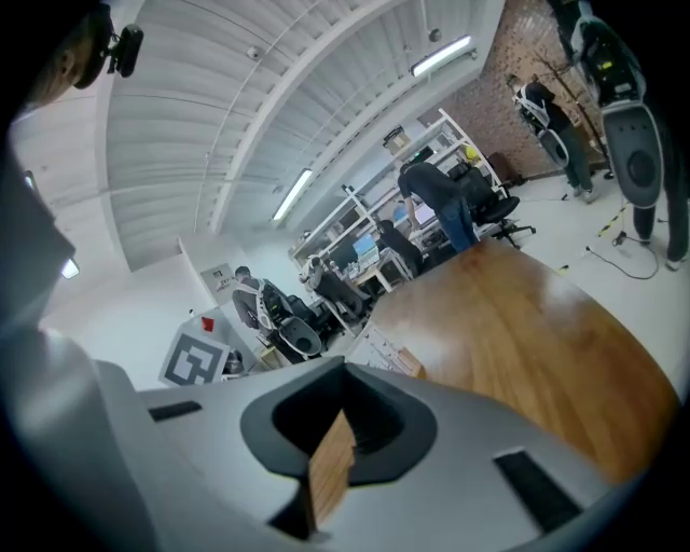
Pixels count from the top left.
> Which is farther away in this picture, the surface at (341, 196) or the surface at (353, 289)?
(1) the surface at (341, 196) (2) the surface at (353, 289)
1
> What's the camera depth reading for the surface at (486, 273)?
(1) 0.38 m (2) 0.22 m (3) 0.13 m (4) 0.08 m
1
> How far is the surface at (486, 273) located from the surface at (341, 196)?
(1) 7.19 m (2) 4.29 m
2
